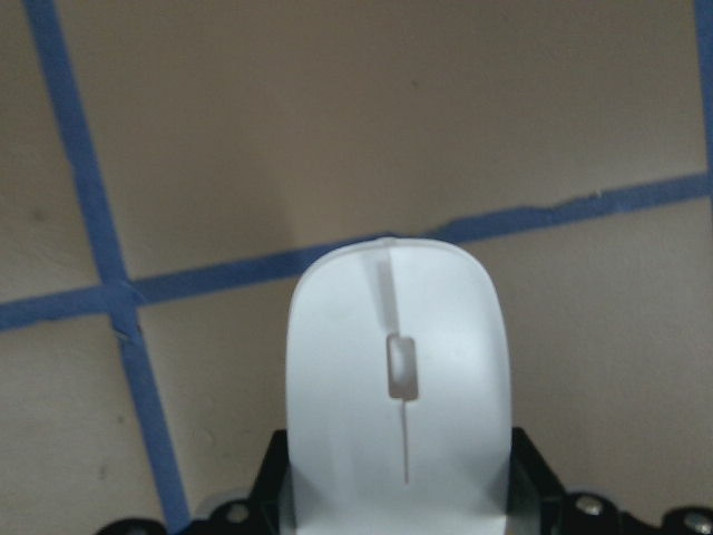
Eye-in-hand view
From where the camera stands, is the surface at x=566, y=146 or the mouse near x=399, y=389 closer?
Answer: mouse near x=399, y=389
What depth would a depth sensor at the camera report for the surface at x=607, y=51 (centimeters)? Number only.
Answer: 19.8
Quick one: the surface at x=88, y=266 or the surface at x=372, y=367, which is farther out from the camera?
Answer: surface at x=88, y=266
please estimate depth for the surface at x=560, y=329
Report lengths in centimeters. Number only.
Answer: 21.2
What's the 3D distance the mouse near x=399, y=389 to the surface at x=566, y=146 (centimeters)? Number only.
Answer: 12.8
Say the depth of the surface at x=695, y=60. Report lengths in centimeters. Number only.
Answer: 20.3
